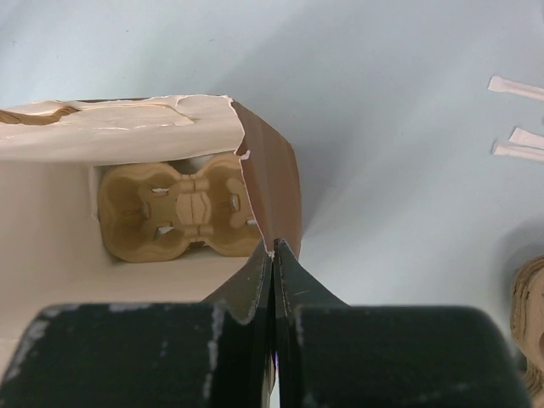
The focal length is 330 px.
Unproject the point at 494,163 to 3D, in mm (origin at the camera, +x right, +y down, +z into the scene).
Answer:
(225, -44, 339)

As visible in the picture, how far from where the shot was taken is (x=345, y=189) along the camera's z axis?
36.5cm

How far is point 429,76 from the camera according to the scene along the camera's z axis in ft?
1.131

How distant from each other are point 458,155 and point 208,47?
0.987 ft

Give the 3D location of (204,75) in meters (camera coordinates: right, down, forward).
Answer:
(-0.083, -0.152, 0.385)

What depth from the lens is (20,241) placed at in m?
0.289

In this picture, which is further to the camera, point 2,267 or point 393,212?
point 393,212

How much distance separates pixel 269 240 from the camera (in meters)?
0.137

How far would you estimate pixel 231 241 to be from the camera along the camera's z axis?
1.143ft

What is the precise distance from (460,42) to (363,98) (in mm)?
110

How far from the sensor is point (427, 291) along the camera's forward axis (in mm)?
356

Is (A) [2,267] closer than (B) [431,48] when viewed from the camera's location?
Yes

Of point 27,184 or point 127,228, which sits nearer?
point 27,184

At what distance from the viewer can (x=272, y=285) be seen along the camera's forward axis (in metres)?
0.093

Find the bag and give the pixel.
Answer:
[274,183]

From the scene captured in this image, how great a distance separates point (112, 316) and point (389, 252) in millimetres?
357

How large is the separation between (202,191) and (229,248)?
0.216 feet

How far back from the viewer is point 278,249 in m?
0.126
